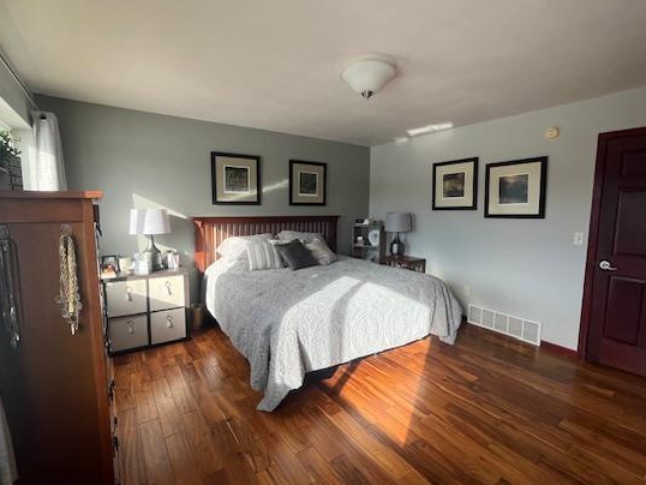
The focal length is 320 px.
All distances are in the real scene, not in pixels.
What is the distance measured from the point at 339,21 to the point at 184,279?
2.65m

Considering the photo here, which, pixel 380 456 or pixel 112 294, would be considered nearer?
pixel 380 456

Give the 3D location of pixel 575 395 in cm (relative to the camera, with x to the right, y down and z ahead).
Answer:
(188, 114, 233)

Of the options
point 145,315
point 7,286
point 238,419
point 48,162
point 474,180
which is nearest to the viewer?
point 7,286

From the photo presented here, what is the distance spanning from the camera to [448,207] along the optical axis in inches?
156

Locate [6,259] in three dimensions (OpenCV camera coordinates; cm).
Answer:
(-100, 5, 102)

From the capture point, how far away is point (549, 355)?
9.73ft

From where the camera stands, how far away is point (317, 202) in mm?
4590

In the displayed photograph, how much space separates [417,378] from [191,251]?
8.95 feet

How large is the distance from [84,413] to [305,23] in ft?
6.63

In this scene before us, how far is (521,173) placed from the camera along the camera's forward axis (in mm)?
3248

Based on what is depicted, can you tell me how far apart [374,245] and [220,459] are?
11.1 feet

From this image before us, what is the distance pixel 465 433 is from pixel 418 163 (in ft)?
10.9

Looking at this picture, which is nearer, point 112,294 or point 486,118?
point 112,294

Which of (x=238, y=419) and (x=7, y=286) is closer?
(x=7, y=286)

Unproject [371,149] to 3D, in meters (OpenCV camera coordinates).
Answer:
(0.79, -1.49, 5.06)

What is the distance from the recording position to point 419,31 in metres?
1.76

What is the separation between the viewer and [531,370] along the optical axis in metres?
2.68

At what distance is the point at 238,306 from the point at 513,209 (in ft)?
9.68

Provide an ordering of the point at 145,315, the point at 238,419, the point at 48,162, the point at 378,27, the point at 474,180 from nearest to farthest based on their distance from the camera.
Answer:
the point at 378,27 < the point at 238,419 < the point at 48,162 < the point at 145,315 < the point at 474,180

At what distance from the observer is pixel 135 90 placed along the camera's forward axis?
9.02 feet

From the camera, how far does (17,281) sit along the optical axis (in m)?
1.05

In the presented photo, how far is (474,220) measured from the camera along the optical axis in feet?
12.2
